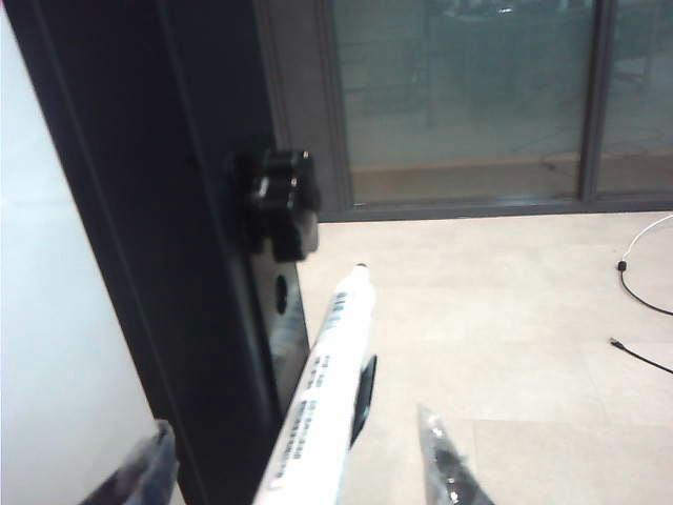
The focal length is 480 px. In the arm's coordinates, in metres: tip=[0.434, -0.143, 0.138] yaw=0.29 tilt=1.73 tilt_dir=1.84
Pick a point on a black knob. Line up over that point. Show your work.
Black knob: at (279, 201)
Spot straight below the gripper: (298, 438)
Error right in the image ~ 0.002 m
Error up in the image ~ 0.009 m
Image right, in the arm's axes = (cos(yaw), sin(yaw)) = (cos(0.29), sin(0.29)) = (0.958, 0.286)
Image up, in the arm's axes = (-sin(yaw), cos(yaw)) = (-0.286, 0.958)
Move = error right * image right + error up * image up = 0.002 * (0.958, 0.286) + 0.009 * (-0.286, 0.958) = (-0.001, 0.009) m
New position = tip + move = (0.434, -0.143) + (-0.001, 0.009) = (0.433, -0.134) m
Length of the move = sqrt((-0.001)**2 + 0.009**2) = 0.009 m
Lined up to begin with (within 0.02 m)? 0.009 < 0.02, so yes
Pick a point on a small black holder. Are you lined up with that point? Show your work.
Small black holder: at (365, 400)
Spot straight below the gripper: (298, 438)
Error right in the image ~ 0.013 m
Error up in the image ~ 0.016 m
Image right, in the arm's axes = (cos(yaw), sin(yaw)) = (cos(0.29), sin(0.29)) = (0.958, 0.286)
Image up, in the arm's axes = (-sin(yaw), cos(yaw)) = (-0.286, 0.958)
Move = error right * image right + error up * image up = 0.013 * (0.958, 0.286) + 0.016 * (-0.286, 0.958) = (0.008, 0.019) m
New position = tip + move = (0.434, -0.143) + (0.008, 0.019) = (0.442, -0.124) m
Length of the move = sqrt(0.008**2 + 0.019**2) = 0.021 m
Lined up (within 0.02 m)? 0.021 >= 0.02, so no
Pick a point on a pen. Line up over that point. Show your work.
Pen: at (327, 400)
Spot straight below the gripper: (298, 438)
Error right in the image ~ 0.005 m
Error up in the image ~ 0.011 m
Image right, in the arm's axes = (cos(yaw), sin(yaw)) = (cos(0.29), sin(0.29)) = (0.958, 0.286)
Image up, in the arm's axes = (-sin(yaw), cos(yaw)) = (-0.286, 0.958)
Move = error right * image right + error up * image up = 0.005 * (0.958, 0.286) + 0.011 * (-0.286, 0.958) = (0.002, 0.012) m
New position = tip + move = (0.434, -0.143) + (0.002, 0.012) = (0.436, -0.131) m
Length of the move = sqrt(0.002**2 + 0.012**2) = 0.012 m
Lined up to begin with (within 0.02 m)? 0.012 < 0.02, so yes
